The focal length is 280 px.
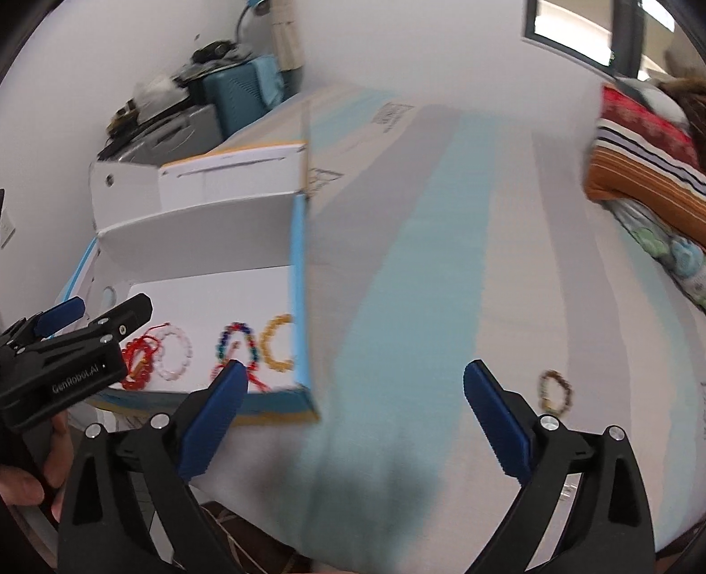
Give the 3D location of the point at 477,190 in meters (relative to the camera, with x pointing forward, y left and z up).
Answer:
(0.550, -0.279, 0.216)

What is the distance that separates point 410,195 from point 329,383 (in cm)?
39.8

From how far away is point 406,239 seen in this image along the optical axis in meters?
0.431

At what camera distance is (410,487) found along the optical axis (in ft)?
0.692

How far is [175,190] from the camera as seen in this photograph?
1.563ft

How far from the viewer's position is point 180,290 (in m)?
0.360

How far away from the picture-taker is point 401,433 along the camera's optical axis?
0.247 metres

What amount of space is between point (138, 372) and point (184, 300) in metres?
0.127

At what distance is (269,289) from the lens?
36.3 centimetres

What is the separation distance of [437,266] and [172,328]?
389 millimetres

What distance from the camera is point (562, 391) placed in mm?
254

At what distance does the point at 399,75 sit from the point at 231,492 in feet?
4.392

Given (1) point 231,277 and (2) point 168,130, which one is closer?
(1) point 231,277

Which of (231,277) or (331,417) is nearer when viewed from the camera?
(331,417)

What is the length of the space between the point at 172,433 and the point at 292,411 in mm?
162

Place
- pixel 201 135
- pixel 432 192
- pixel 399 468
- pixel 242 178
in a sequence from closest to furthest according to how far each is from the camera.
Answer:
pixel 399 468
pixel 242 178
pixel 432 192
pixel 201 135

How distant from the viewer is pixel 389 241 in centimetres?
42.7

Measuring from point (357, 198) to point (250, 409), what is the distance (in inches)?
16.79

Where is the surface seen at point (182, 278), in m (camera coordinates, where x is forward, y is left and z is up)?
(0.374, 0.267, 0.013)

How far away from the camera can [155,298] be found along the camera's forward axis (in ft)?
1.149

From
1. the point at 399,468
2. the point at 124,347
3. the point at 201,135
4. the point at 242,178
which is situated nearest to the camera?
the point at 399,468

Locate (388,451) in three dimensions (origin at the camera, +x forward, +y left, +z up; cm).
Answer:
(23.6, -3.4, -16.2)

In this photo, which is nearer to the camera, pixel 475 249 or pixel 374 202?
pixel 475 249
